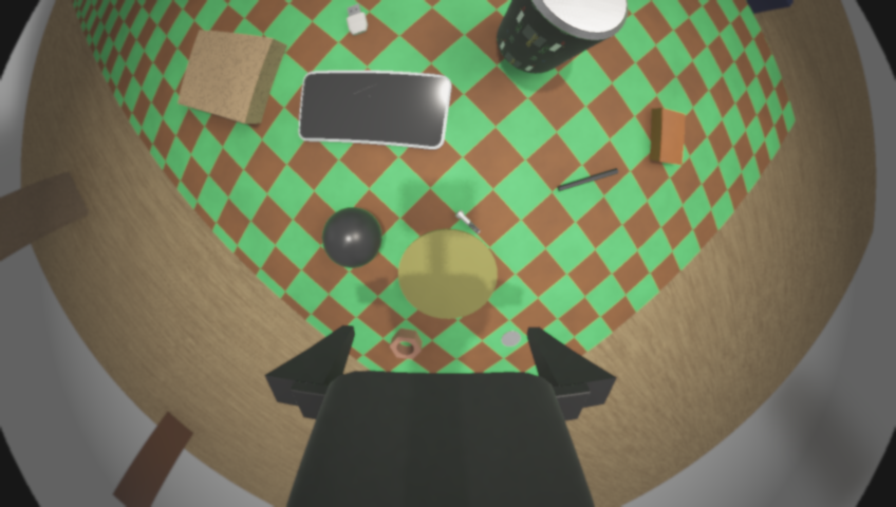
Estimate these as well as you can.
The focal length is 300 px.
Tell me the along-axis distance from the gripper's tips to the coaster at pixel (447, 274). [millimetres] Roughly 148 mm.
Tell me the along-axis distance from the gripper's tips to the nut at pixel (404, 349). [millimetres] Roughly 147 mm.
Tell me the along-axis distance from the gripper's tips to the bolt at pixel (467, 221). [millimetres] Roughly 145 mm.
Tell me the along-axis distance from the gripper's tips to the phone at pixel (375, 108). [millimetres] Roughly 144 mm.
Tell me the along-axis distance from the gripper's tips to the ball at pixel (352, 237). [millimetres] Roughly 100 mm.
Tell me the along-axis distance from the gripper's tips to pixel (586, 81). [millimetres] Roughly 148 mm.
